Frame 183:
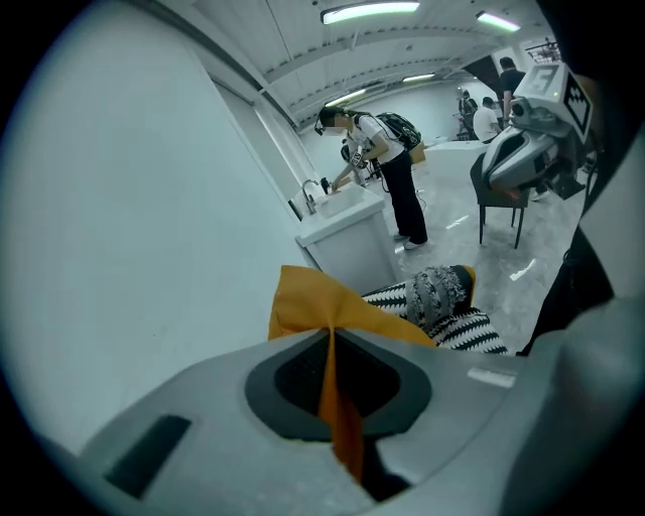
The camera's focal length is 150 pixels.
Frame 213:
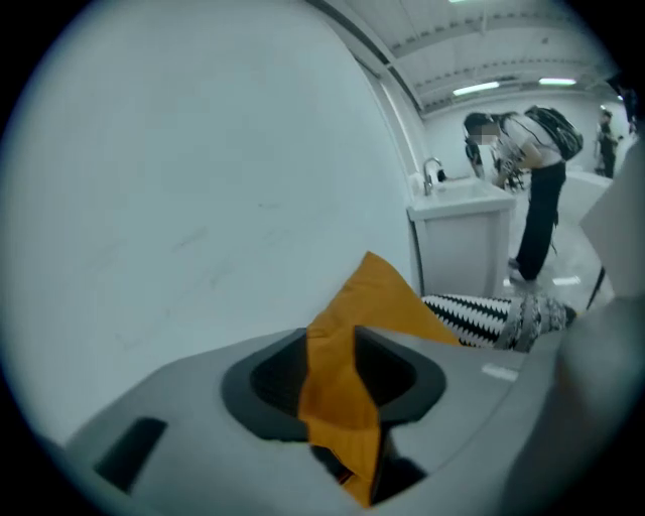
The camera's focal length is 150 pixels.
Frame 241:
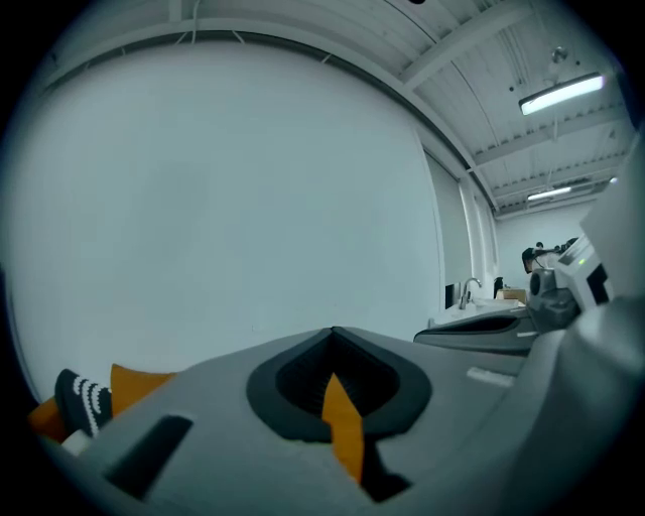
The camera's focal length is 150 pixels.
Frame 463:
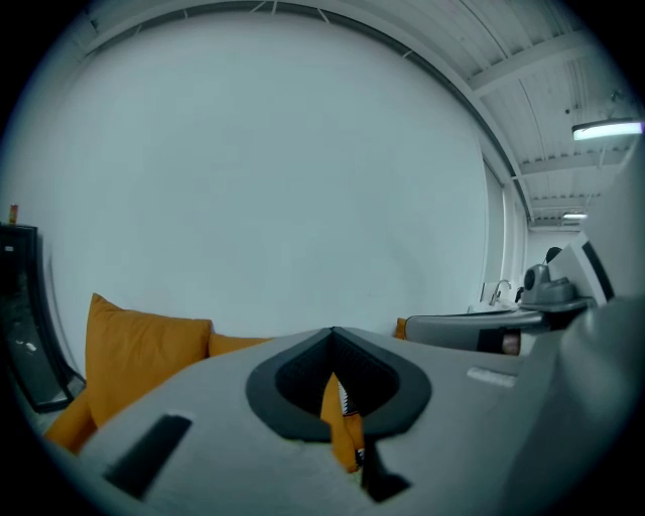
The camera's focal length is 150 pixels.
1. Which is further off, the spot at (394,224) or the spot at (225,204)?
the spot at (394,224)
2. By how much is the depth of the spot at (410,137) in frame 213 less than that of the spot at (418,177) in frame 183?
1.15 meters
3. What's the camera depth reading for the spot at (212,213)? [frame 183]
0.35 meters
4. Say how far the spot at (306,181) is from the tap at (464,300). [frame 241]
1.38 meters
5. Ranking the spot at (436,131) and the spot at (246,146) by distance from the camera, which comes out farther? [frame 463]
the spot at (436,131)
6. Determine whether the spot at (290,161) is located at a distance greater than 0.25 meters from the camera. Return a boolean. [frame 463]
true
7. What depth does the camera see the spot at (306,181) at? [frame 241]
0.54 meters
